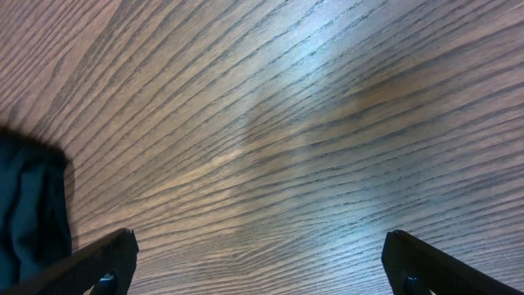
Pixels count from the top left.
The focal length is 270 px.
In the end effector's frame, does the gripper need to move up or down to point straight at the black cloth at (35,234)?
It's down in the gripper's frame.
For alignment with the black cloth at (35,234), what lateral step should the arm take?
Maybe 228 mm left.
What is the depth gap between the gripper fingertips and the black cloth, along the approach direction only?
Approximately 132 mm.
